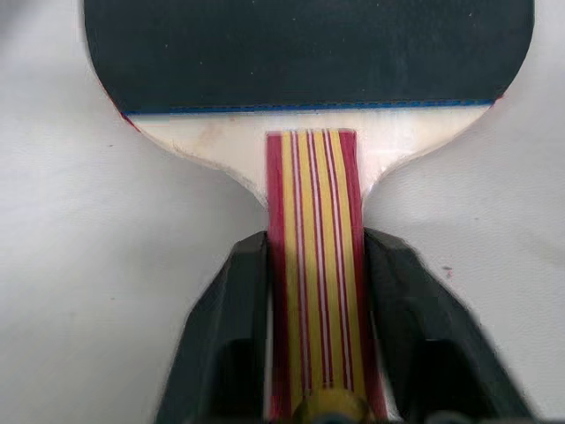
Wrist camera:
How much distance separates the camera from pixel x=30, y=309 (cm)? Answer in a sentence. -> Pixel x=30, y=309 is at a depth of 10.8 cm.
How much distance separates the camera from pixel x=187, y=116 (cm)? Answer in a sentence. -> Pixel x=187, y=116 is at a depth of 10.4 cm.
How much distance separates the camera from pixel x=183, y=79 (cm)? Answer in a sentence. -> Pixel x=183, y=79 is at a depth of 10.6 cm.
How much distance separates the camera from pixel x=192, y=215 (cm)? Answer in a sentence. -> Pixel x=192, y=215 is at a depth of 11.7 cm.
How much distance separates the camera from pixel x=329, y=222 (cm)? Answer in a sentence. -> Pixel x=329, y=222 is at a depth of 8.8 cm.
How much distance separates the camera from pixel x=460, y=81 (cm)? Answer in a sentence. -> Pixel x=460, y=81 is at a depth of 10.7 cm.
